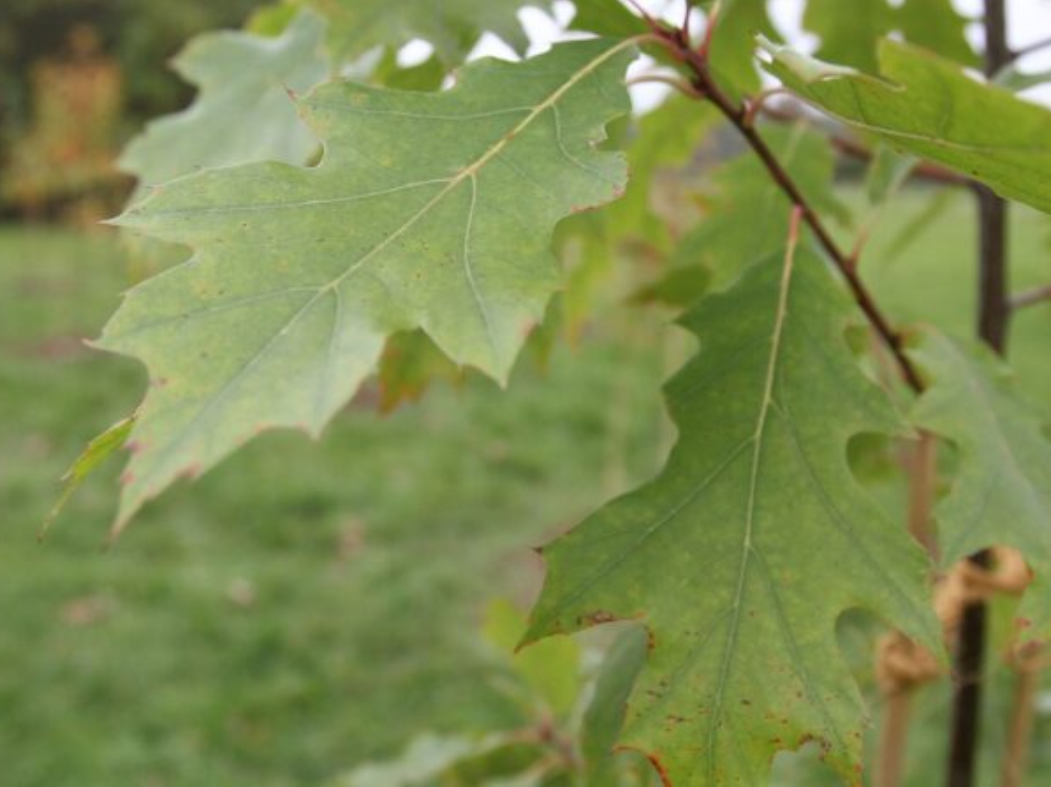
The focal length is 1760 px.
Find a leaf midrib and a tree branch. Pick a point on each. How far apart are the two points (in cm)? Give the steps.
Leaf midrib: at (389, 240), depth ~ 44.0 cm
Tree branch: at (791, 192), depth ~ 53.6 cm
Gap in the image plane ~ 11.6 cm
Depth gap = 53.6 - 44.0 = 9.6 cm
Total distance = sqrt(gap in the image plane**2 + depth gap**2) = sqrt(11.6**2 + 9.6**2) = 15.1 cm
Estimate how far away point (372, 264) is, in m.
0.434
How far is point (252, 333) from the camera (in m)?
0.415
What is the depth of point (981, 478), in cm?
53.2
